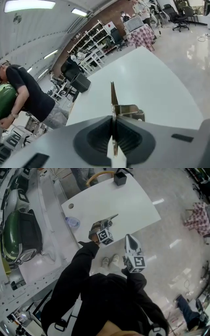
Which is the more distant of the point at (119, 25) and the point at (162, 33)? point at (119, 25)
Now determine: the point at (105, 60) or the point at (161, 87), which is farther from the camera? point at (105, 60)
what depth is the point at (106, 33) at
Give it in feet. Leave out the unit. 10
Distance from the point at (95, 23) to the point at (105, 60)? Give it in feet. Leave out the unit. 8
Depth reading at the point at (96, 38)? Give it in feet. Leave out the unit. 11
